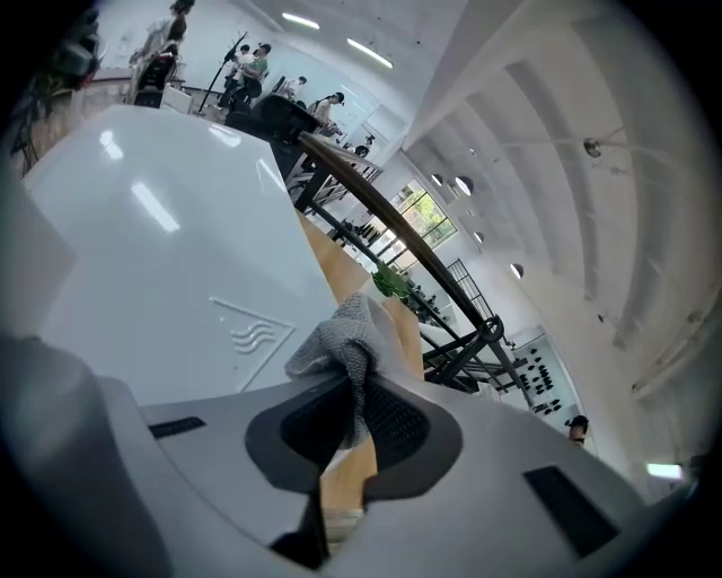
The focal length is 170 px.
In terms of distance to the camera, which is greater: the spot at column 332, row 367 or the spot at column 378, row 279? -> The more distant is the spot at column 378, row 279.
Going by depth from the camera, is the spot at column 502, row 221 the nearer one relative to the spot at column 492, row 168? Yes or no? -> No
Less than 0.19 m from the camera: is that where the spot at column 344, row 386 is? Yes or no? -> Yes
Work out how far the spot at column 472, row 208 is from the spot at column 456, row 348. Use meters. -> Somewhere around 6.31 m.
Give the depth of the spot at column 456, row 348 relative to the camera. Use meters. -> I'd say 1.23 m.
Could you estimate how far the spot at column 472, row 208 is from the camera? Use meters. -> About 5.34 m.
